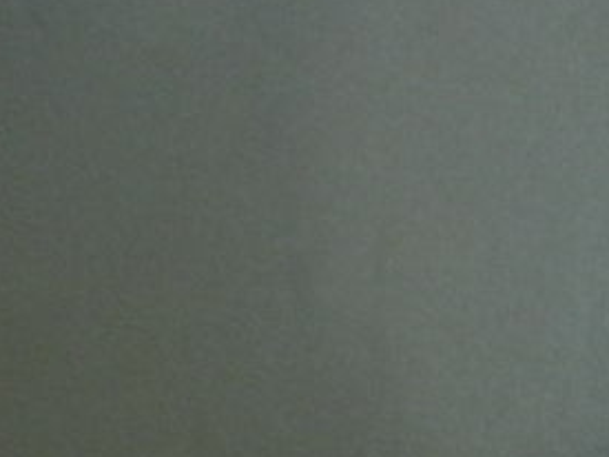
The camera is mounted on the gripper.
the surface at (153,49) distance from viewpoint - 18.0 cm
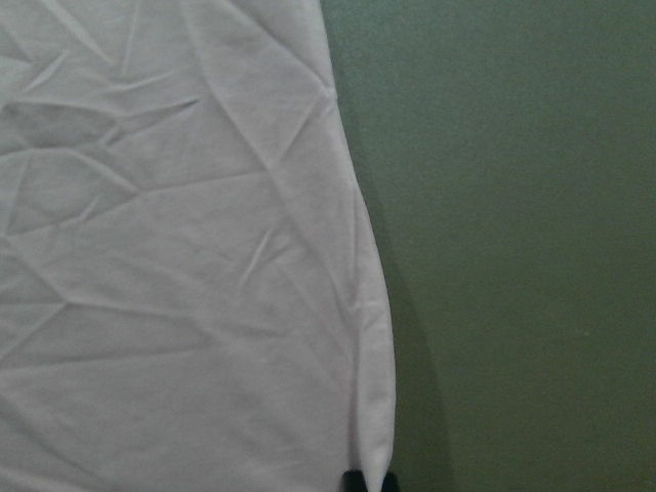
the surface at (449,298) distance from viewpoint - 15.4 cm
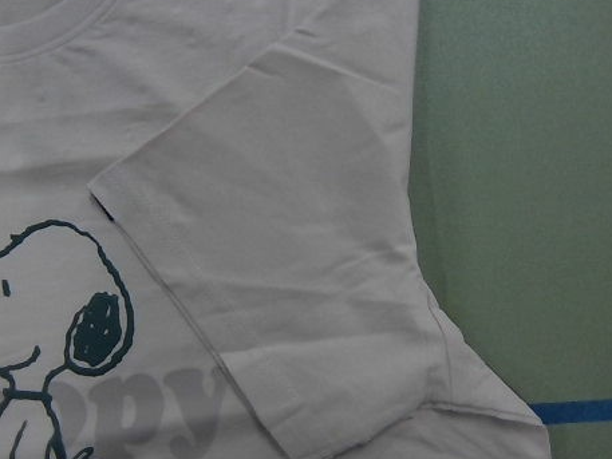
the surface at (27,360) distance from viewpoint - 30.4 cm
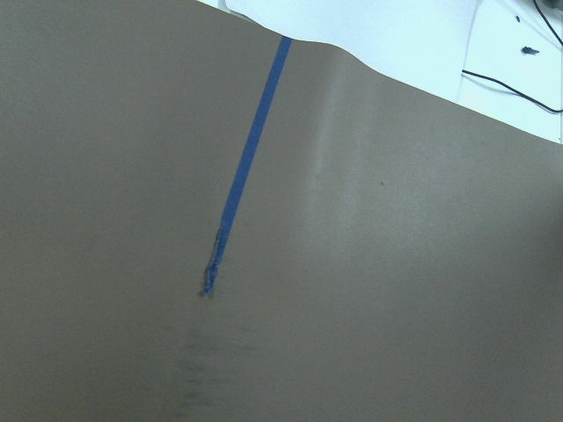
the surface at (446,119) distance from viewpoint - 40.7 cm
